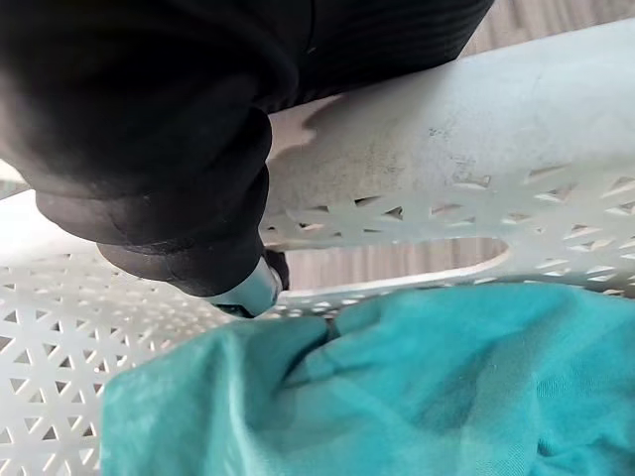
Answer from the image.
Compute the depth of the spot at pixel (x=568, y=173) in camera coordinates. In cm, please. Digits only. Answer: 7.6
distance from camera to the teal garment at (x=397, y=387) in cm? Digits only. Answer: 13.1
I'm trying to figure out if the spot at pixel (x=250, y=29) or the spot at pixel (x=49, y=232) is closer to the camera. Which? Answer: spot at pixel (x=250, y=29)
